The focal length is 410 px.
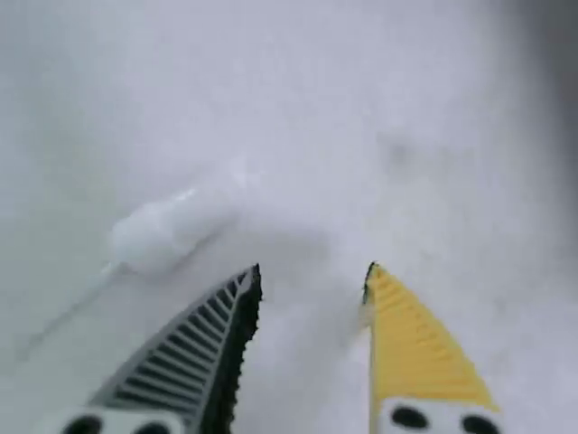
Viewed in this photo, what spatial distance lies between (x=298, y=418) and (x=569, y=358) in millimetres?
98

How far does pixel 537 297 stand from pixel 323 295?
0.069 metres

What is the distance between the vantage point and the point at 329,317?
14.5 cm

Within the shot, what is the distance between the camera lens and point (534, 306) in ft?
0.445

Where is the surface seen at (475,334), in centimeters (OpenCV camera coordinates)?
(6.7, 4.1, 14.1)

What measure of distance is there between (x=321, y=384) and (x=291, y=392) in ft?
0.039

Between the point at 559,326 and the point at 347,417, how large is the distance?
8.0 cm

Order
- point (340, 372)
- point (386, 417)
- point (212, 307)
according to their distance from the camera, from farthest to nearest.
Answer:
point (340, 372) → point (212, 307) → point (386, 417)

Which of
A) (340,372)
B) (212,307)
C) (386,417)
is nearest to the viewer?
(386,417)

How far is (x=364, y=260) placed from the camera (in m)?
0.137

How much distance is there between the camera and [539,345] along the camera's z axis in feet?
0.457

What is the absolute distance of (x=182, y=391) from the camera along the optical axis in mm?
84

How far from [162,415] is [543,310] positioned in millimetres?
124

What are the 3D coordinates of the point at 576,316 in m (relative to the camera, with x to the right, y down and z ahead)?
(0.098, 0.034, 0.135)

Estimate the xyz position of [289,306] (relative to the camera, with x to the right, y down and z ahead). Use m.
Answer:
(0.003, 0.033, 0.145)

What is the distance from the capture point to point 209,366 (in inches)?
3.53

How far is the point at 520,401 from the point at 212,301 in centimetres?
11.9

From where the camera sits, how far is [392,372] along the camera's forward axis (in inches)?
3.52

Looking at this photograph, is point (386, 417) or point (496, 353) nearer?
point (386, 417)

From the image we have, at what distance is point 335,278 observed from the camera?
141mm

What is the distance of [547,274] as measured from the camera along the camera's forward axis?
0.433 ft

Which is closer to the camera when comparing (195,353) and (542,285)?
(195,353)

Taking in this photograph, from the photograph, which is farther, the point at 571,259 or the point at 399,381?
the point at 571,259
